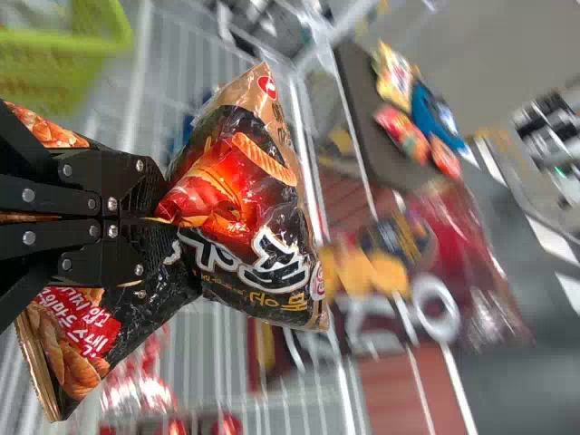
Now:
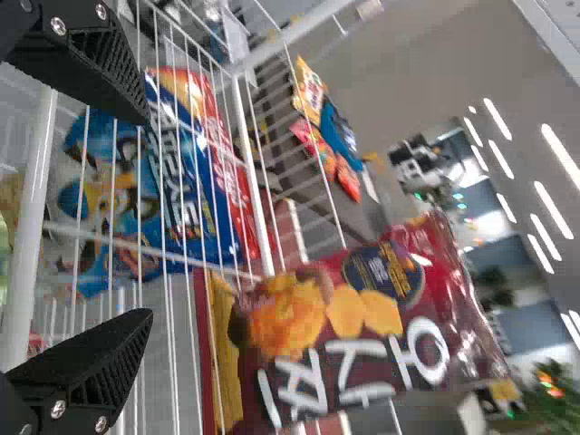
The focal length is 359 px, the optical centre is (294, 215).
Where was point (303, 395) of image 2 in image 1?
[318, 343]
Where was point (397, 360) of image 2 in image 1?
[402, 315]
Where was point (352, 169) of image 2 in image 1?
[451, 150]
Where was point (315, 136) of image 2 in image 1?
[402, 120]
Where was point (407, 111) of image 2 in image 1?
[517, 75]
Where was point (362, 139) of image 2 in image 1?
[467, 115]
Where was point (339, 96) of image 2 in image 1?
[434, 74]
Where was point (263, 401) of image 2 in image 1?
[288, 347]
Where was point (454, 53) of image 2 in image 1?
out of view
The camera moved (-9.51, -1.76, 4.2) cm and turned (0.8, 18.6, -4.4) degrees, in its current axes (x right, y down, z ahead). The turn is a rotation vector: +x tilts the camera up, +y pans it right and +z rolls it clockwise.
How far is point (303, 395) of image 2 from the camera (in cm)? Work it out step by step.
Match in image 1: (318, 343)
Lens distortion: small
Without the rotation = (318, 343) rotated by (-0.8, -18.6, 4.4) degrees = (188, 350)
Shift in x = 188 − 303 = -115 px
Pixels from centre = 188 − 294 = -106 px
Depth = (focal length × move right − pixels from centre × move ahead) ÷ shift = (359 × (-9.51) − (-106) × 4.2) ÷ (-115) = (-3414.09 − (-445.2)) ÷ (-115) = -2968.89 ÷ (-115) = 25.8 cm
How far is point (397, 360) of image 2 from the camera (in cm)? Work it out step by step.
Match in image 1: (402, 315)
Lens distortion: small
Without the rotation = (402, 315) rotated by (-0.8, -18.6, 4.4) degrees = (275, 320)
Shift in x = 275 − 397 = -122 px
Pixels from centre = 275 − 294 = -19 px
Depth = (focal length × move right − pixels from centre × move ahead) ÷ shift = (359 × (-9.51) − (-19) × 4.2) ÷ (-122) = (-3414.09 − (-79.8)) ÷ (-122) = -3334.29 ÷ (-122) = 27.3 cm
